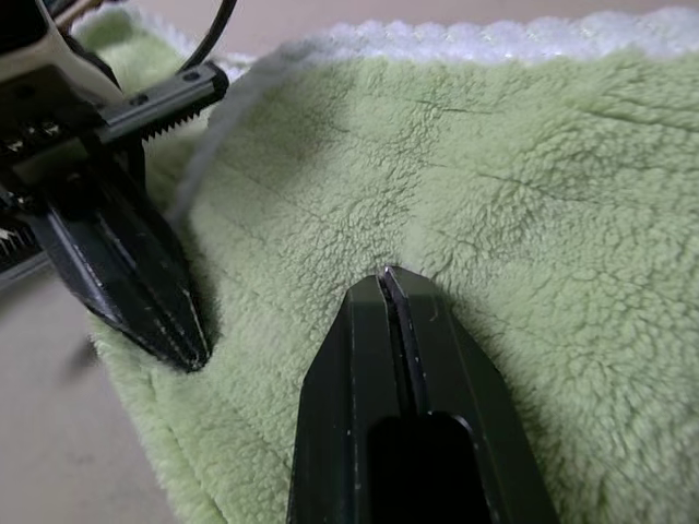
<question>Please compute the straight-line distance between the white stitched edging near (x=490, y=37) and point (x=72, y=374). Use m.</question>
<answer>My estimate is 0.158 metres.</answer>
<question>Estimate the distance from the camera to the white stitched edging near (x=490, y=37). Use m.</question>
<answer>Looks like 0.107 metres.</answer>
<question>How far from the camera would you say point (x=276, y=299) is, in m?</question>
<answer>Roughly 0.104 metres.</answer>
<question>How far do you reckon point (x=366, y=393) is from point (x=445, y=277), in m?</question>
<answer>About 0.037 metres.</answer>
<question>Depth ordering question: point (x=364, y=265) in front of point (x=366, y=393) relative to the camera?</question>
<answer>nope</answer>
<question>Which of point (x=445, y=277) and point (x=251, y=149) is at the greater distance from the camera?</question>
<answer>It would be point (x=251, y=149).</answer>
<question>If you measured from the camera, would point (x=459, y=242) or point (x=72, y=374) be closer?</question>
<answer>Point (x=459, y=242) is closest.</answer>
